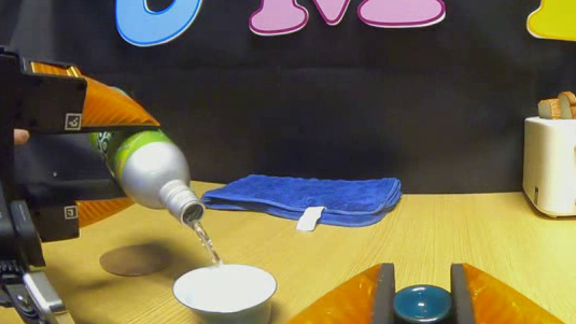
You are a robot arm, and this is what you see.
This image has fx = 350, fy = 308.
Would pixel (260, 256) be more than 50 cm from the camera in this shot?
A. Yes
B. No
B
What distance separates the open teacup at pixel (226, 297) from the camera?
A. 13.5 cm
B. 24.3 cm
B
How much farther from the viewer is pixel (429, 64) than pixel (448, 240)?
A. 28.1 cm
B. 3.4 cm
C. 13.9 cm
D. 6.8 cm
C
